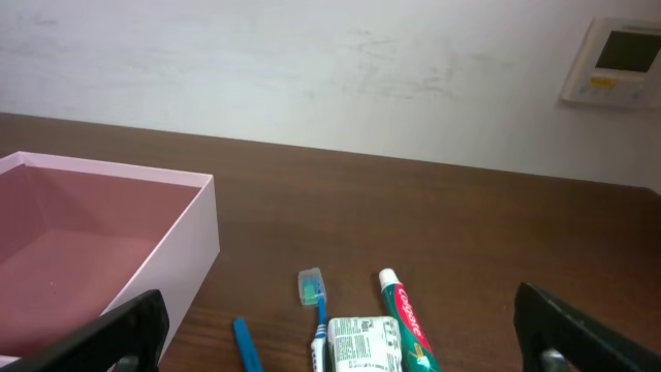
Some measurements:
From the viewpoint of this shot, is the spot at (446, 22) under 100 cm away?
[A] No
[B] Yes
B
